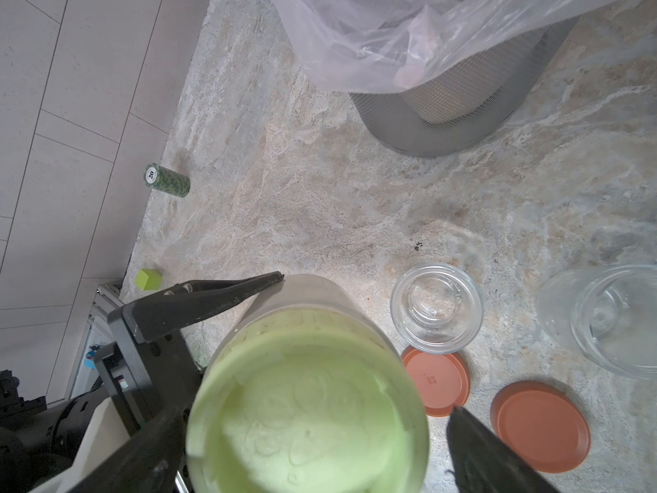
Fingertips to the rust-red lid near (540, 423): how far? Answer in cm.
33.9 cm.
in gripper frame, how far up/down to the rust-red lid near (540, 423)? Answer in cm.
Down 19.0 cm.
